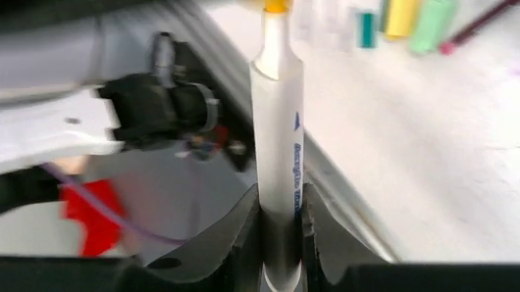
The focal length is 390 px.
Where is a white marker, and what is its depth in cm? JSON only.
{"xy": [275, 69], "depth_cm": 8.4}
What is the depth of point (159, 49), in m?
0.576
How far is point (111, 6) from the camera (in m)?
0.066
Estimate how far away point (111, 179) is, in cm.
83.9
